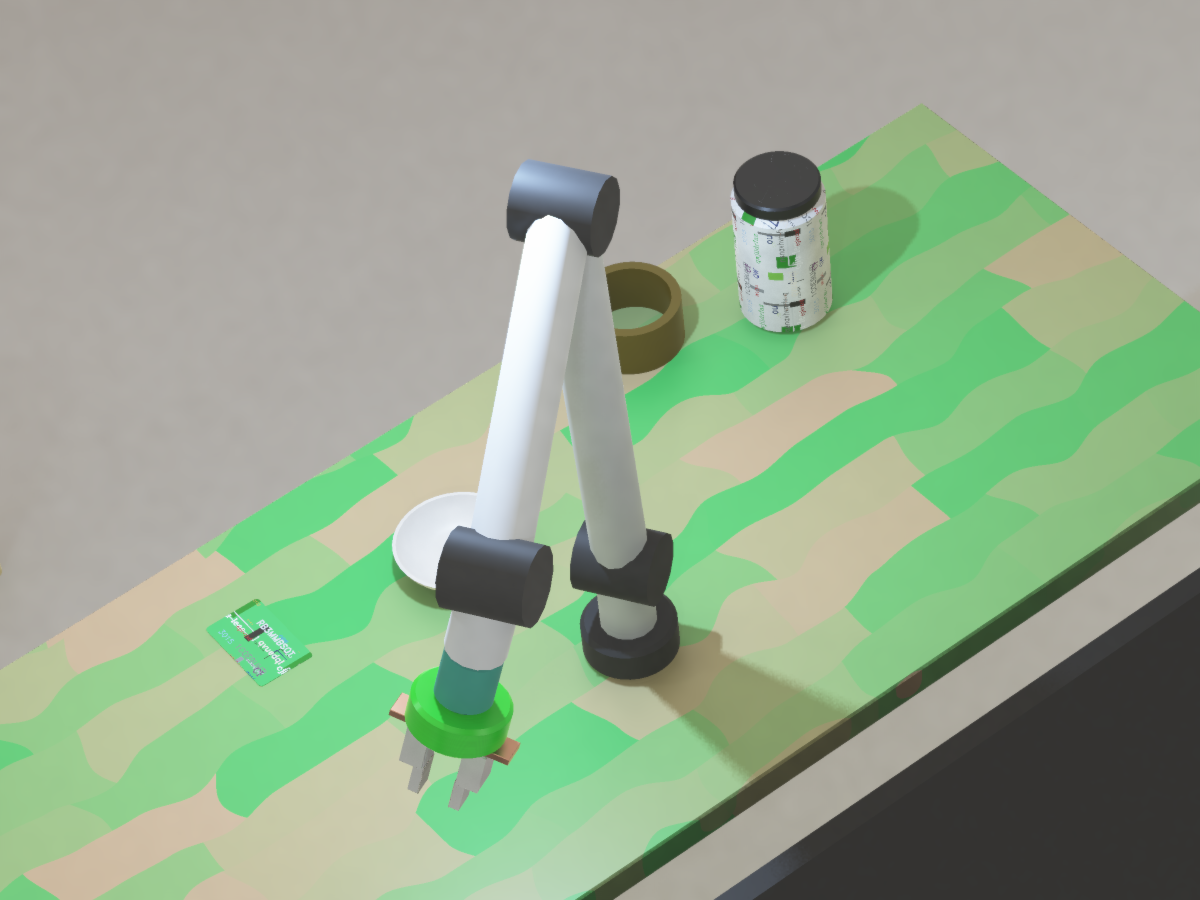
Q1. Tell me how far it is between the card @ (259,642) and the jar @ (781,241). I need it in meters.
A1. I'd say 0.58 m.

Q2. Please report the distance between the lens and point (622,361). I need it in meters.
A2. The depth is 4.26 m.

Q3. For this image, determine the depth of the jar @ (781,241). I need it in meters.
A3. The jar @ (781,241) sits about 4.20 m away.

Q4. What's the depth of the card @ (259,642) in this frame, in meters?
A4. It's roughly 4.09 m from the lens.

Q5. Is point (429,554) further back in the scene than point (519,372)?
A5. yes

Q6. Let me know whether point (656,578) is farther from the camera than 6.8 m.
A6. no

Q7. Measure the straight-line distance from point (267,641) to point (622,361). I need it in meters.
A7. 0.42 m

